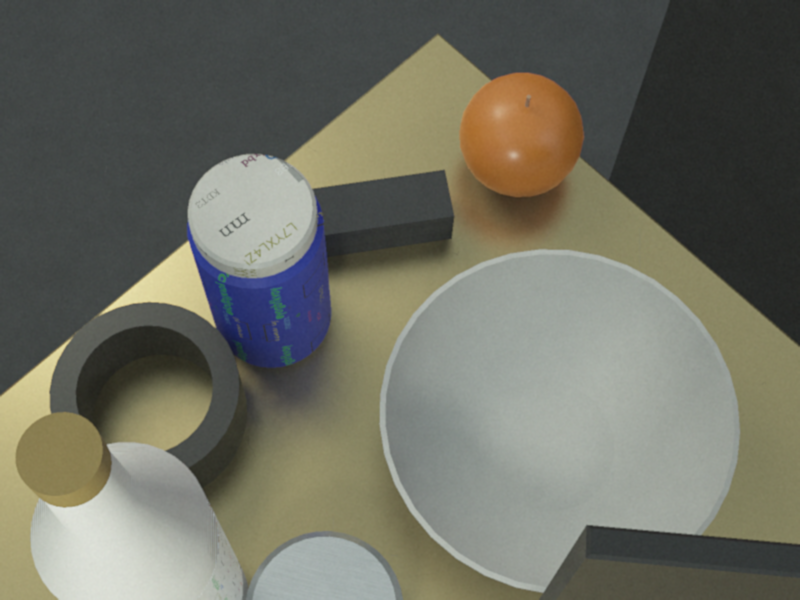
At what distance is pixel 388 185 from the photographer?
79.8 centimetres

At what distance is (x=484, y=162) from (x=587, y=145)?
3.351 feet

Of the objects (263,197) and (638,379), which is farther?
(638,379)

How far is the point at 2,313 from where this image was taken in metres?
1.674

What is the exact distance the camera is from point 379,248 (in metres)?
0.815

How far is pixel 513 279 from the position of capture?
75.9 cm

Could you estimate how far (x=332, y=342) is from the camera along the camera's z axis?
31.20 inches

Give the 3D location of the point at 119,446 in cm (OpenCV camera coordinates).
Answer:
(-12.0, 6.3, 56.0)

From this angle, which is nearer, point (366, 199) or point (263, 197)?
point (263, 197)

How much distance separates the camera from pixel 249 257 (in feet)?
2.146

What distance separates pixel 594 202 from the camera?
83.1cm

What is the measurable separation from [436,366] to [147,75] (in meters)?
1.170

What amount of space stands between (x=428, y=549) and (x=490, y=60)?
3.903ft

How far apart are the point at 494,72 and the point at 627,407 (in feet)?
3.664

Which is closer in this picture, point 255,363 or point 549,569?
point 549,569

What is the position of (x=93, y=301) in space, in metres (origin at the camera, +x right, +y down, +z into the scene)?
(-0.393, 0.002, 1.682)

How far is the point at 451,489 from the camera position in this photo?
74.4cm
